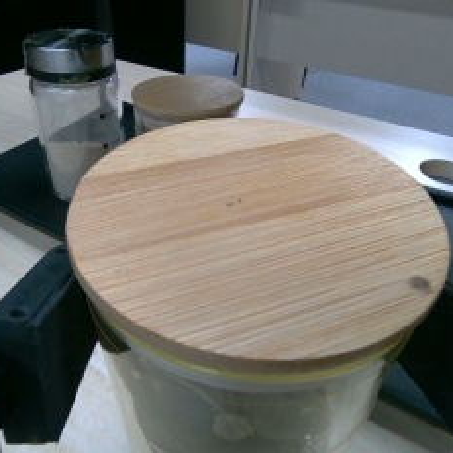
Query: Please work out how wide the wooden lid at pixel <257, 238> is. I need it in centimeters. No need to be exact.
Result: 6cm
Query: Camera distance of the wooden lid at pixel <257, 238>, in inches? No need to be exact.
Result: 3in
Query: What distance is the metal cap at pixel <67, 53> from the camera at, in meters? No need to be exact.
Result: 0.27m
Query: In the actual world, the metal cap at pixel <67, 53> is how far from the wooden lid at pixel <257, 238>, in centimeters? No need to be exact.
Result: 26cm
